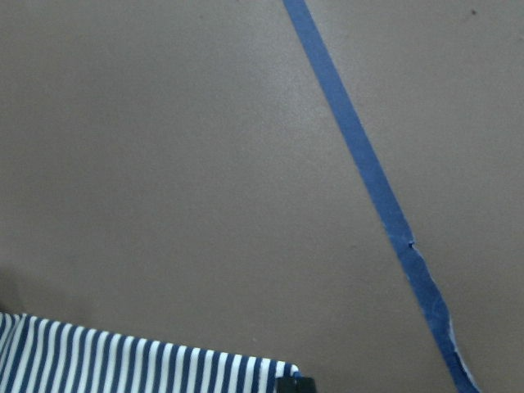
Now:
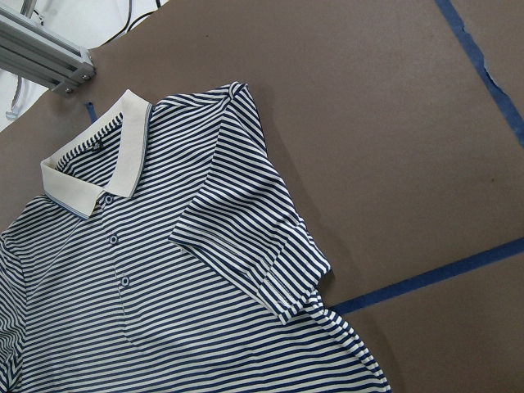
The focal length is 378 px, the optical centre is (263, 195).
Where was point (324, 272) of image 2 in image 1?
out of view
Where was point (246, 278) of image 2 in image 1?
out of view
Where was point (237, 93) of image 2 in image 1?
out of view
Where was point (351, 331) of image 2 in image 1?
out of view
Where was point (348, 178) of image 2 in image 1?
out of view
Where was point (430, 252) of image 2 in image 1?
out of view
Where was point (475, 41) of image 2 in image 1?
[432, 269]
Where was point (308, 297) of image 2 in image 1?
out of view
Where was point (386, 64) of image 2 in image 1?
[266, 279]
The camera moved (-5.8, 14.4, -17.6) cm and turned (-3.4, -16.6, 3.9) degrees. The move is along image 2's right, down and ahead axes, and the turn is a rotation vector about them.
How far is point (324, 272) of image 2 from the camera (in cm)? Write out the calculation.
In image 1: out of view, so can't triangulate
Depth: about 32.1 cm
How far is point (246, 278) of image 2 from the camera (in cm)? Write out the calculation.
In image 1: out of view, so can't triangulate
Depth: about 36.3 cm
